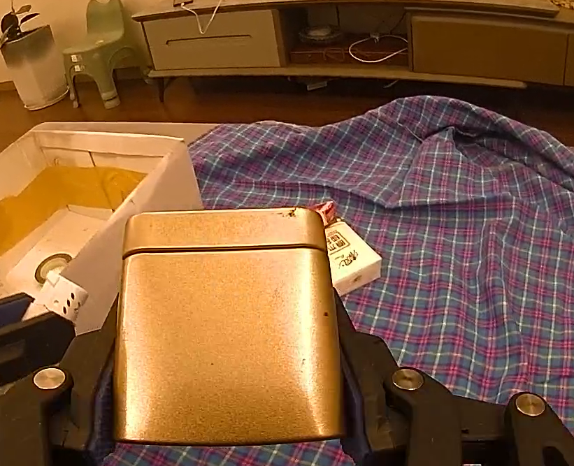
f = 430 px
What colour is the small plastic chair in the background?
Pale green
Give an estimate of the distance between pixel (406, 308) and pixel (4, 6). Use cm. Return JSON.
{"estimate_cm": 295.2}
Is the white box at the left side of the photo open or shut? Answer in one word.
Open
Judging from the image, how far is pixel (449, 56) from the gold tin at (224, 327)? Use cm. Return JSON.
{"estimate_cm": 147.1}
Let me check the distance from pixel (526, 361) to pixel (207, 130). Use cm. Return JSON.
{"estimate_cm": 52.8}
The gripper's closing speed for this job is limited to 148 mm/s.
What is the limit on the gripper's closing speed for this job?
The gripper's closing speed is limited to 148 mm/s.
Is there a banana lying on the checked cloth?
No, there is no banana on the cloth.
Are the camera and pixel (406, 308) separated by more than 60 centimetres? Return JSON.
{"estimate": false}
